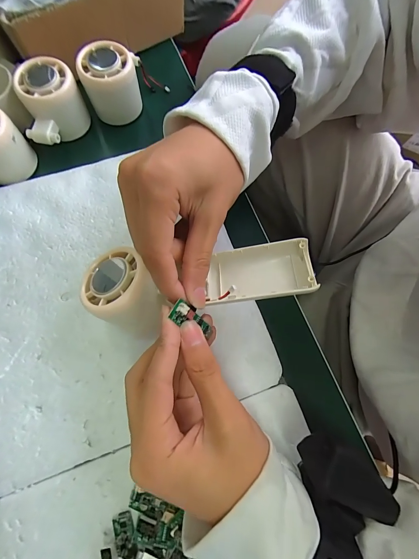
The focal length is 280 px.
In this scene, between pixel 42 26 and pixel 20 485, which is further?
pixel 42 26

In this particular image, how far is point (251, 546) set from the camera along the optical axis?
140 millimetres

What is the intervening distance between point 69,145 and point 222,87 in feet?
0.679

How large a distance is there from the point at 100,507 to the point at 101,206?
0.852ft

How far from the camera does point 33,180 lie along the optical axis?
0.286 meters

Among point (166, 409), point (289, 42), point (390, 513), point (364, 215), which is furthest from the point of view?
point (364, 215)

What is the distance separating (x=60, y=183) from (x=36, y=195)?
0.088 feet

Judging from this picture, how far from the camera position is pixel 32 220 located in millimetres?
275

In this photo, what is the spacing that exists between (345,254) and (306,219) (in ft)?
0.244

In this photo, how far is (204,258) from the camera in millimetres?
182

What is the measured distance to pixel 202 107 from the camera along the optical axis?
0.603 feet

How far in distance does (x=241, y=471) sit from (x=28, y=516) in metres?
0.180

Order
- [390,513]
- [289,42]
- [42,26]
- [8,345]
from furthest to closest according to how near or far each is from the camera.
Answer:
[42,26] > [8,345] > [289,42] > [390,513]

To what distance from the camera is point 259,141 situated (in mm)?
199

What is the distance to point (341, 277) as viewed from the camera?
0.391m

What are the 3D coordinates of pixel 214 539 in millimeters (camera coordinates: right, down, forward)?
(3, 137, 145)

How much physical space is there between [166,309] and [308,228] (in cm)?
28.1

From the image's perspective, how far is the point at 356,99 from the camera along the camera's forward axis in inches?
10.02

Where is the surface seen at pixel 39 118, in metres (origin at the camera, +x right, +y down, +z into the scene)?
(-0.171, -0.162, 0.278)

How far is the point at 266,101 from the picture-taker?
0.188 m

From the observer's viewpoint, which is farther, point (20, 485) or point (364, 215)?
point (364, 215)

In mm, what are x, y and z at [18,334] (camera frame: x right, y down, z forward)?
(-168, 49, 243)

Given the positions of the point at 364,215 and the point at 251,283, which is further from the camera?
the point at 364,215
